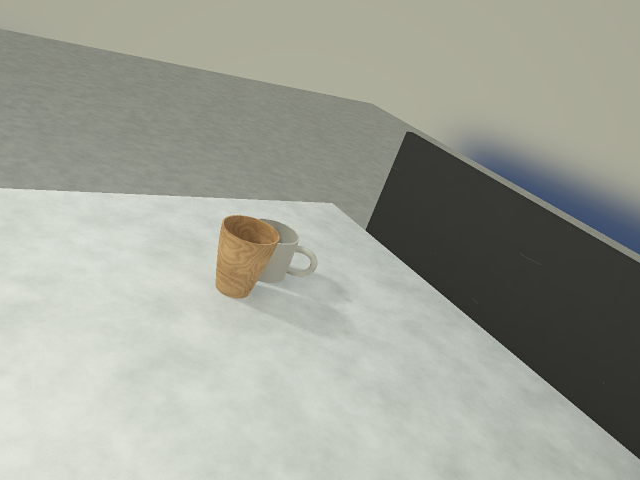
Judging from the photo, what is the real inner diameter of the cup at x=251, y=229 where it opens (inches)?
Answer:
2.8 inches
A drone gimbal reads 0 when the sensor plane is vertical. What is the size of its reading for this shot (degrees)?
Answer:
24°
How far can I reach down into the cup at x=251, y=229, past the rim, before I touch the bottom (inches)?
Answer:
3.4 inches
